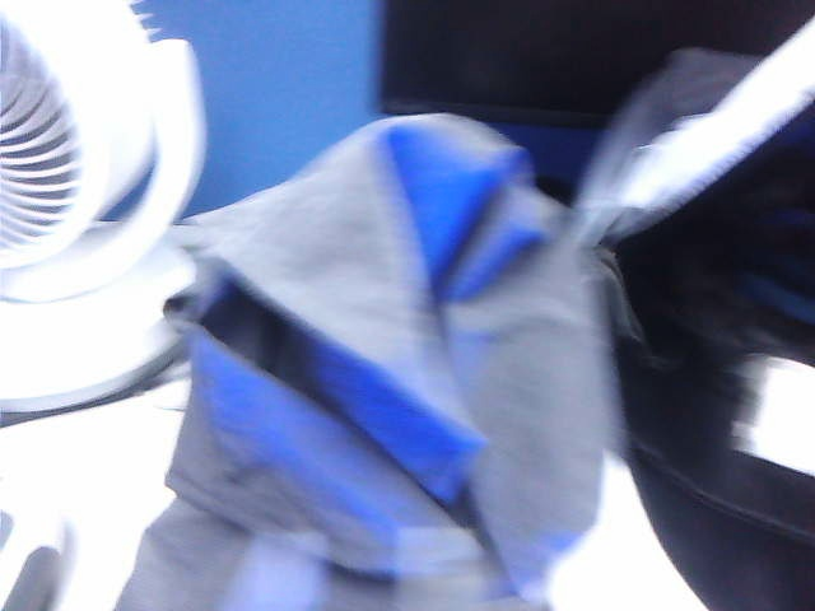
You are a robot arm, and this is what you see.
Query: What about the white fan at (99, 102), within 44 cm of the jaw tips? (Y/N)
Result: Y
